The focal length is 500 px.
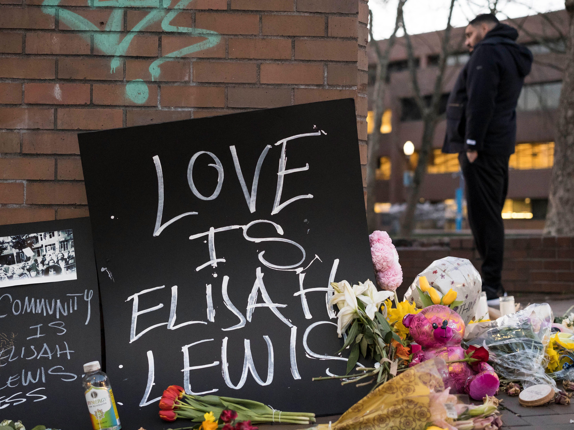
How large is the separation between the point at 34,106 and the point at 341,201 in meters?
1.45

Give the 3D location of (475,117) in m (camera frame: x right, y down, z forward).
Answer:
(1.39, -0.72, 3.68)

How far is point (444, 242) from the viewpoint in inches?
271

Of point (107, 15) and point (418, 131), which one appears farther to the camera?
point (418, 131)

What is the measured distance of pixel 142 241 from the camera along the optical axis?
2028mm

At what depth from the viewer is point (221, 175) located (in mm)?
2086

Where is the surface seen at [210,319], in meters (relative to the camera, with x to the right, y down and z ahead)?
(-0.30, 0.41, 1.97)

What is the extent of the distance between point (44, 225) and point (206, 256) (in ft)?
2.38

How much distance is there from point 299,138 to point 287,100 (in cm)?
28

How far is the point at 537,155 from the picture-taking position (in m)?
27.2

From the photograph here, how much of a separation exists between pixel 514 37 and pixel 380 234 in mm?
2610

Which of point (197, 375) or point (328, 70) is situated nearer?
point (197, 375)

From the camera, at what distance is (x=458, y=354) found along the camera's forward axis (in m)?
2.04

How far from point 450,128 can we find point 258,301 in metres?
2.65

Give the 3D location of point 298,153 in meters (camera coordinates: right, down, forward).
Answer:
(0.05, -0.26, 2.12)

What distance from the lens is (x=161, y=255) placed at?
6.62ft

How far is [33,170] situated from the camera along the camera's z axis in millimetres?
2251

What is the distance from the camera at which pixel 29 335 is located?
1.98 metres

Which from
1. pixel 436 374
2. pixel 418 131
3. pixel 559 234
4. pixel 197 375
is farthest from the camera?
pixel 418 131

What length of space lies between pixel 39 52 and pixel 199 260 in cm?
122

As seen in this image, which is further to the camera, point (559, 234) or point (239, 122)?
point (559, 234)

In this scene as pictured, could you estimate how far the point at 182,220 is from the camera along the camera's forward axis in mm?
2050

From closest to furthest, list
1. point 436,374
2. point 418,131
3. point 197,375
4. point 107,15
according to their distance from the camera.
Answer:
point 436,374 → point 197,375 → point 107,15 → point 418,131
